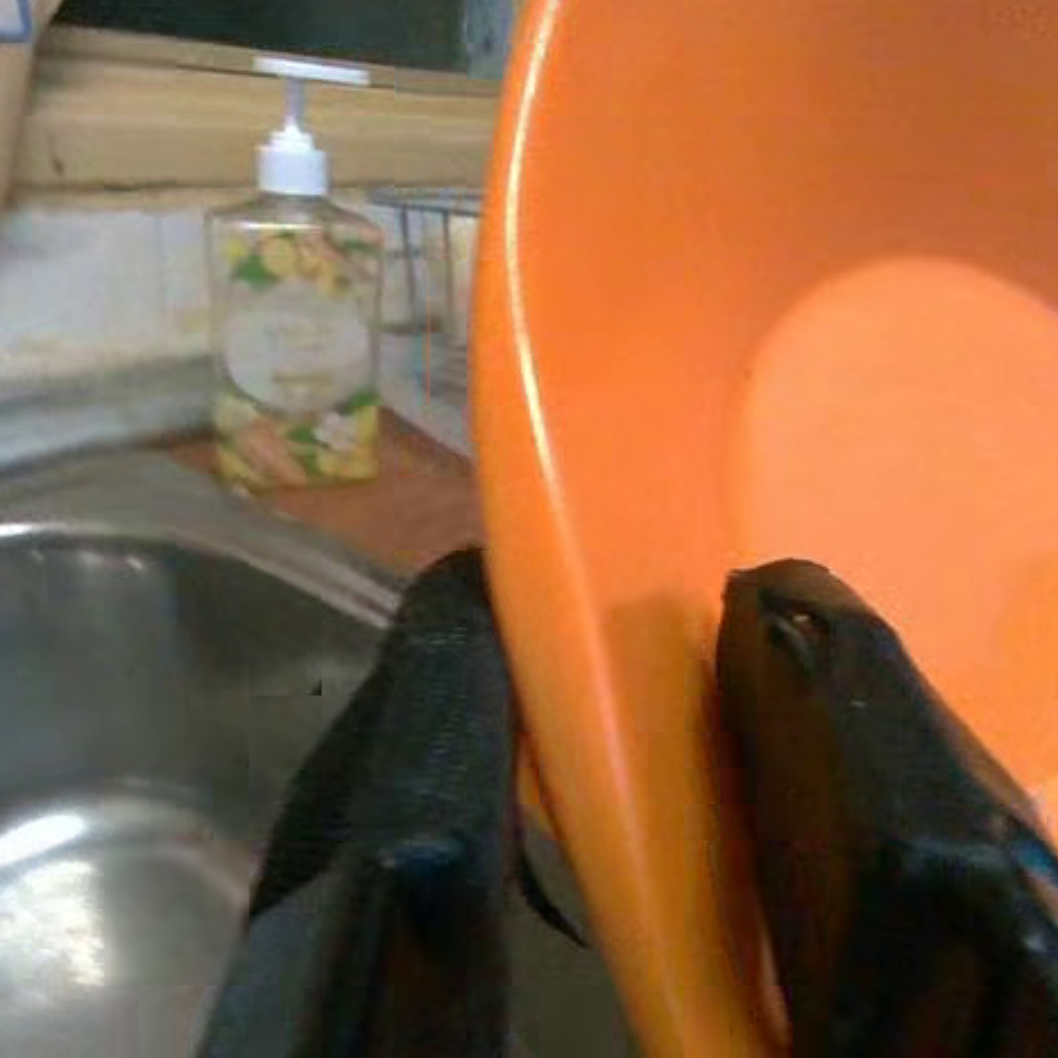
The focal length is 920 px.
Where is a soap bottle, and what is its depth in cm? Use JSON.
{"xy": [295, 259], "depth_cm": 39.2}
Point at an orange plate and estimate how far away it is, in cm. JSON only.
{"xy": [873, 266], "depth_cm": 13.6}
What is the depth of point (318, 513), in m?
0.415
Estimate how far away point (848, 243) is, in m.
0.131
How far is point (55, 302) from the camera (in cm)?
44.3
